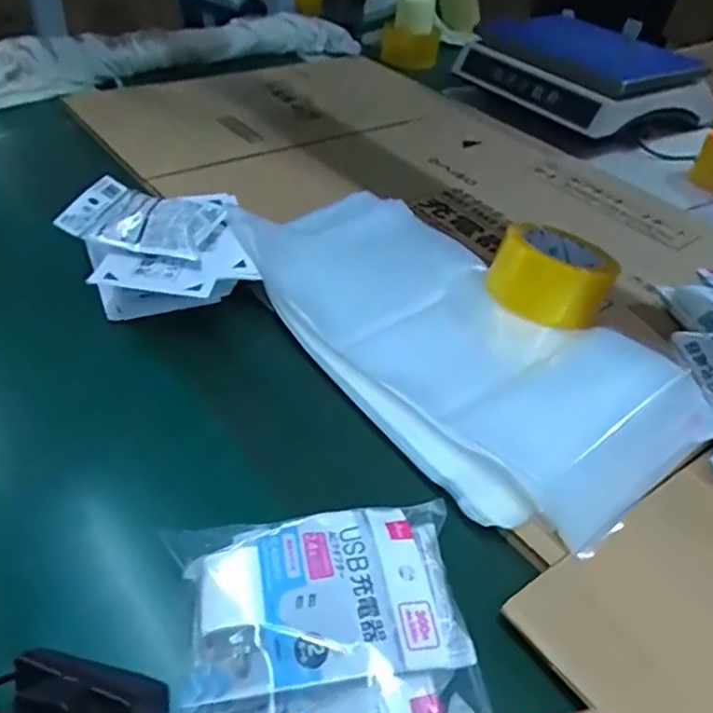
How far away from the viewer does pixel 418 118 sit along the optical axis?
0.896 meters

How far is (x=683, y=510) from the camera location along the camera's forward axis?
459mm

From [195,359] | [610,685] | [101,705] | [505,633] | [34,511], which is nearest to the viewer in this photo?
[101,705]

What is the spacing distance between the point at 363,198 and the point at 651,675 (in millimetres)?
512

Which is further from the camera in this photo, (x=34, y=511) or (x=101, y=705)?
(x=34, y=511)

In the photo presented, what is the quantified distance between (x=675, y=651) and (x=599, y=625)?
0.050m

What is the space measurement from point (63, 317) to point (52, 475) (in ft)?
1.083

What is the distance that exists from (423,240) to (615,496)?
1.034ft

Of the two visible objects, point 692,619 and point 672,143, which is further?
point 672,143

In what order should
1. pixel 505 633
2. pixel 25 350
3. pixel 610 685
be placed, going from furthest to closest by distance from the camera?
pixel 25 350 > pixel 610 685 > pixel 505 633

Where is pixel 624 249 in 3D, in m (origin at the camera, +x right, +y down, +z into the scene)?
(0.311, -0.124, 0.737)

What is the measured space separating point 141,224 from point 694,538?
1.711 feet

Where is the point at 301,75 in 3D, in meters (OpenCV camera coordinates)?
(-0.086, -0.435, 0.971)

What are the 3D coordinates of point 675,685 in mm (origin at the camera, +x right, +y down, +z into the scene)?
(216, 224, 417)

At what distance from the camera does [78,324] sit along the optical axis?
71.6 centimetres

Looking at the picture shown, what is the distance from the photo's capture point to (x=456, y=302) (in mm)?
583

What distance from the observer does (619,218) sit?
0.779 meters

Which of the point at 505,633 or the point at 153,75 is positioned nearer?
the point at 505,633

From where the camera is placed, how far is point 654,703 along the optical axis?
0.414 meters

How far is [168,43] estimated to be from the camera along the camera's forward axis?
1.010 meters

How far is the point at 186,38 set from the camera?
1042mm

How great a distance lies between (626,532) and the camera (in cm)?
45.5

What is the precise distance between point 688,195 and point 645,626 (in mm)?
635
